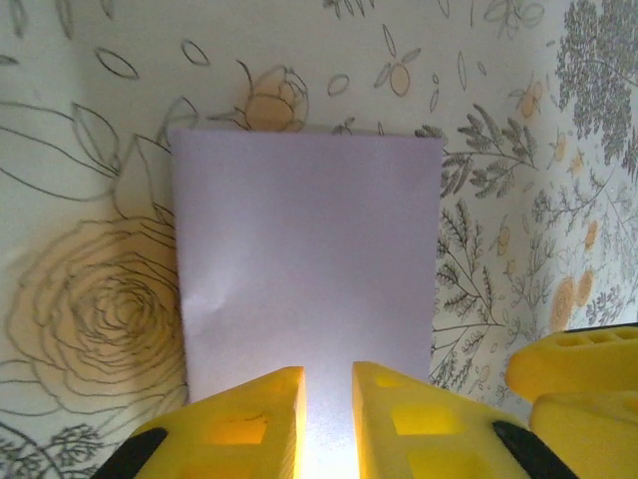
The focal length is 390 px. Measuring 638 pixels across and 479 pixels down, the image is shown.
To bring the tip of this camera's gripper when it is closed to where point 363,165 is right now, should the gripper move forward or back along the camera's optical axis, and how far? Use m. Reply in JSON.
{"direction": "forward", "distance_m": 0.019}

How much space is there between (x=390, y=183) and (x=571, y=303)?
0.214 metres

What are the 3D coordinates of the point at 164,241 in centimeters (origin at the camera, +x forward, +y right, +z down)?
(8.3, -3.4, 0.0)

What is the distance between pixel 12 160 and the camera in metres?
0.064

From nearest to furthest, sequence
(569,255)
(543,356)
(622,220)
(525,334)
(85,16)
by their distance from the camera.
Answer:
(85,16)
(543,356)
(525,334)
(569,255)
(622,220)

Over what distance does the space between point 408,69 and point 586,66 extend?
0.505 ft

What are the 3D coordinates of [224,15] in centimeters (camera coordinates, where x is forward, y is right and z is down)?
(8.3, -2.1, -4.8)

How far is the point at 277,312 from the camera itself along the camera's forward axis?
0.334ft

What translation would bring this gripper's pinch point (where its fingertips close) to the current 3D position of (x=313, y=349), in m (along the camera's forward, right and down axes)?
(0.019, -0.004, -0.003)

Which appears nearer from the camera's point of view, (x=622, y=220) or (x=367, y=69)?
(x=367, y=69)

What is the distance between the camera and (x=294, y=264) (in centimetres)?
10.2

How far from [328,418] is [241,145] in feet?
0.292

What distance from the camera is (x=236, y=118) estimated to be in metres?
0.088

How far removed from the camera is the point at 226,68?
85 mm

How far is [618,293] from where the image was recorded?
0.340 m

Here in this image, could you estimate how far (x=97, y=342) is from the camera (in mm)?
77

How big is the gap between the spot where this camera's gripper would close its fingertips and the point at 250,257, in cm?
3.6

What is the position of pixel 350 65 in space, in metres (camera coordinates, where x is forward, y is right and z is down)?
(0.107, 0.008, -0.048)

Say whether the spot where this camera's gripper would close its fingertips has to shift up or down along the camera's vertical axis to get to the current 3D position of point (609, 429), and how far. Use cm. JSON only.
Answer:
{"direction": "down", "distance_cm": 1.9}

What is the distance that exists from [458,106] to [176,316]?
0.119m

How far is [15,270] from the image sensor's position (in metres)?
0.067

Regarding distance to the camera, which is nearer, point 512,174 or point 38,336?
point 38,336

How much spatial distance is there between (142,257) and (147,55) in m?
0.040

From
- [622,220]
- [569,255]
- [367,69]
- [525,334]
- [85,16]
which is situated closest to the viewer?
[85,16]

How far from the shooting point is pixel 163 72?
7.7 centimetres

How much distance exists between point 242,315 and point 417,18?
4.08 inches

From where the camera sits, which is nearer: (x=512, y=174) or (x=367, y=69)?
(x=367, y=69)
